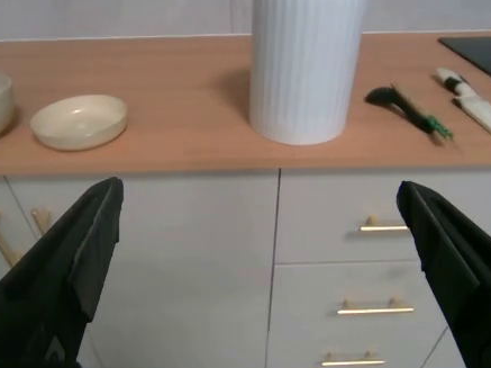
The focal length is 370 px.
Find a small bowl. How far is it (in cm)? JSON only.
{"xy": [81, 122], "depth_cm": 54.2}
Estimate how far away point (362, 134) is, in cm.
50.7
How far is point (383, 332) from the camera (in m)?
0.777
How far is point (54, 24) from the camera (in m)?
0.878
